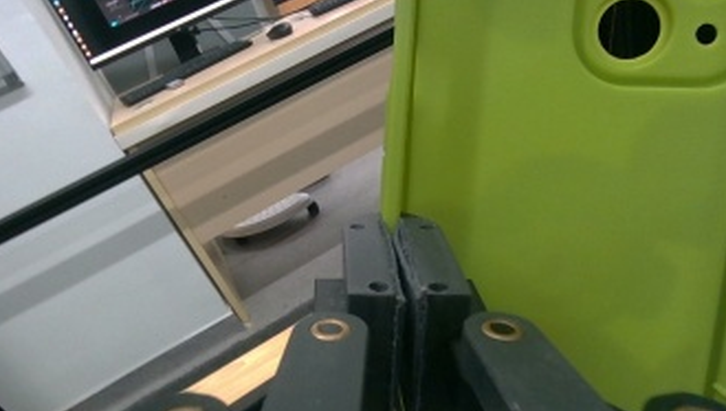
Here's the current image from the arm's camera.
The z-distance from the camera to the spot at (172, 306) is one hundred forty-two centimetres.
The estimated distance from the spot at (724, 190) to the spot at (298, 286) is one hundred fifty-six centimetres.
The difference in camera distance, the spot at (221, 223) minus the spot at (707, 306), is one hundred twenty-nine centimetres.
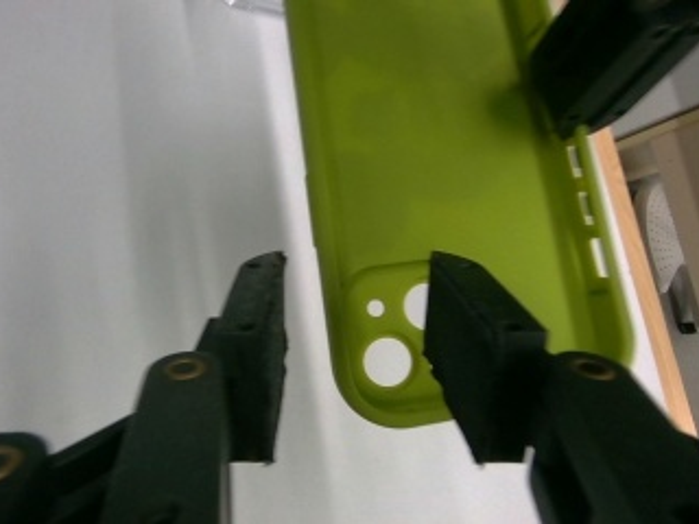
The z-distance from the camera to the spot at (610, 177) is forty-nine centimetres.
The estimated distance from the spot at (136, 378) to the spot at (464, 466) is eighteen centimetres.
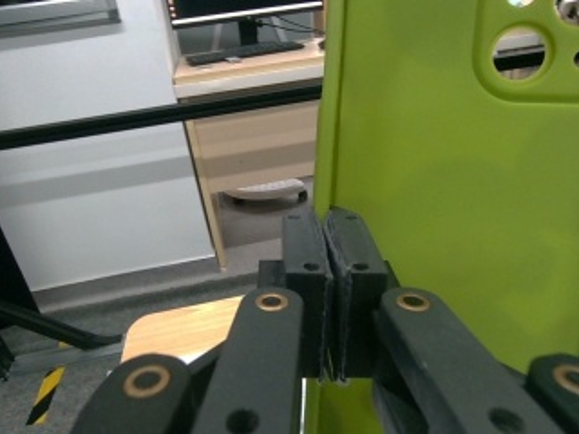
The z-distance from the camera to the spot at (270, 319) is seven centimetres.
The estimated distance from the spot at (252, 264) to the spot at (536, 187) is one hundred forty-five centimetres.
